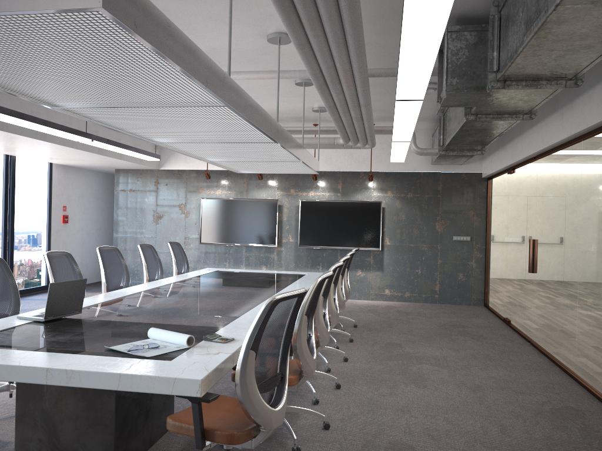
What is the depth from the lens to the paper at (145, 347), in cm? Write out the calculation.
Opposite edges: (106, 347), (194, 338)
True span parallel to the image plane ≈ 52.3 cm
Apparent span = √((194 − 106)² + (347 − 338)²) = 88 px
Focal length ≈ 520 px
Distance from the camera = focal length × true span ÷ apparent span = 520 × 52.3 ÷ 88 = 309.0 cm
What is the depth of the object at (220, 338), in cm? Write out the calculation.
Opposite edges: (204, 336), (232, 340)
True span parallel to the image plane ≈ 17.9 cm
Apparent span = √((232 − 204)² + (340 − 336)²) = 28 px
Distance from the camera = focal length × true span ÷ apparent span = 520 × 17.9 ÷ 28 = 332.4 cm
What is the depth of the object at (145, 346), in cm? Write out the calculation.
Opposite edges: (127, 349), (158, 345)
True span parallel to the image plane ≈ 18.0 cm
Apparent span = √((158 − 127)² + (349 − 345)²) = 31 px
Distance from the camera = focal length × true span ÷ apparent span = 520 × 18.0 ÷ 31 = 301.9 cm
